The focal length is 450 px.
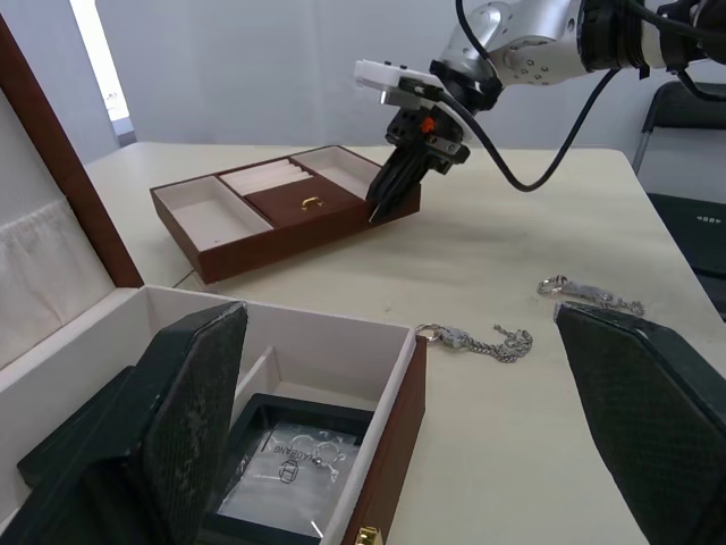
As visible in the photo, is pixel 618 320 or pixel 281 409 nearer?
pixel 618 320

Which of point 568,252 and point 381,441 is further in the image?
point 568,252

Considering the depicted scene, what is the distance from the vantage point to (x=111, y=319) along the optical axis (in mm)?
242

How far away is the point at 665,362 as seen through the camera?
6.7cm

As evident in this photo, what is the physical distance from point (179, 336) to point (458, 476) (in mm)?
177

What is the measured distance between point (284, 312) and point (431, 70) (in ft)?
0.832

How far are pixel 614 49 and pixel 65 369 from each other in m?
0.399

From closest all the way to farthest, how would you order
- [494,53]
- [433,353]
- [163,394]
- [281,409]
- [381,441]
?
[163,394], [381,441], [281,409], [433,353], [494,53]

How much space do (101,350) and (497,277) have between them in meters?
0.275

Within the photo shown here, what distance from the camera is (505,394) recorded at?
25.0cm

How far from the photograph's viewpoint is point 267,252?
365 mm

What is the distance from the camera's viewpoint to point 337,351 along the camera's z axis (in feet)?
0.744

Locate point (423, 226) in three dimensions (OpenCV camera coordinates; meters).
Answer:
(0.057, -0.043, 0.443)

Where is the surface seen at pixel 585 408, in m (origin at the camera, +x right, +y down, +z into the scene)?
(0.044, 0.027, 0.089)

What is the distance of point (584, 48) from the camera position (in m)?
0.323

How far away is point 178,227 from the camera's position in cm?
38.3

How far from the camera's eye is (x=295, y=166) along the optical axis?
1.676 ft

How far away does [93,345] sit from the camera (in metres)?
0.233

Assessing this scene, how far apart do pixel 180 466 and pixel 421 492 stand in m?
0.165

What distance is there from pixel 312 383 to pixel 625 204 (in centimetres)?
38.3

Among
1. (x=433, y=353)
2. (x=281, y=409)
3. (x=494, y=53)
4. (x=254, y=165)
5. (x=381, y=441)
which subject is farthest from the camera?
(x=254, y=165)

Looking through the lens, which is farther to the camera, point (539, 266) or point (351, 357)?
point (539, 266)

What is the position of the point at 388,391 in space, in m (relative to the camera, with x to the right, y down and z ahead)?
(0.009, 0.048, 0.180)
